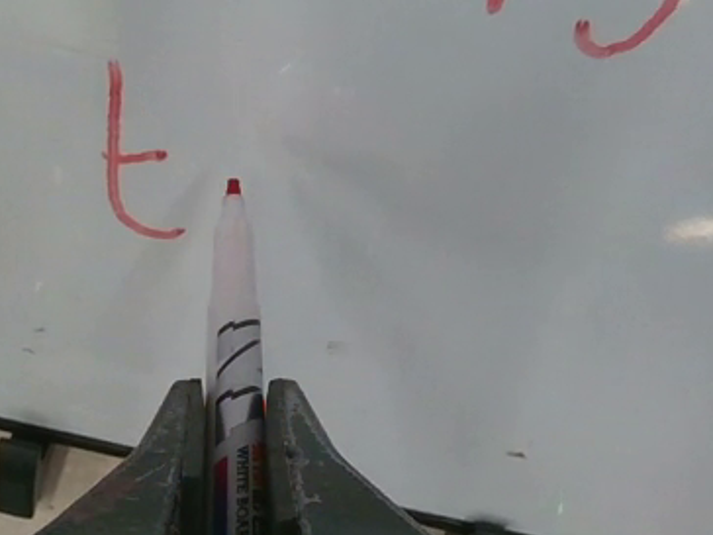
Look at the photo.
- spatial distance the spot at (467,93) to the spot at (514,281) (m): 0.053
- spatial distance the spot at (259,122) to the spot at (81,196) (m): 0.053
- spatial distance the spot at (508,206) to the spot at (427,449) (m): 0.087
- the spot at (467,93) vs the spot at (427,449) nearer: spot at (467,93)
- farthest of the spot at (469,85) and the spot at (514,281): spot at (514,281)
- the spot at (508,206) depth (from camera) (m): 0.209
